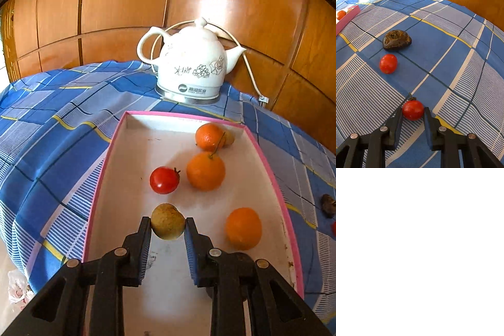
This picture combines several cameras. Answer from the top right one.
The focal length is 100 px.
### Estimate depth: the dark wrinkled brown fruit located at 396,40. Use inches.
It's about 5.7in away.

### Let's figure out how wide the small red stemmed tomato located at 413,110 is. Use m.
My estimate is 0.026m.

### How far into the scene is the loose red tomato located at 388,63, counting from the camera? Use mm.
Around 131mm.

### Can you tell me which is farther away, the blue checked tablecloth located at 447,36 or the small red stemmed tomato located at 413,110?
The blue checked tablecloth is farther.

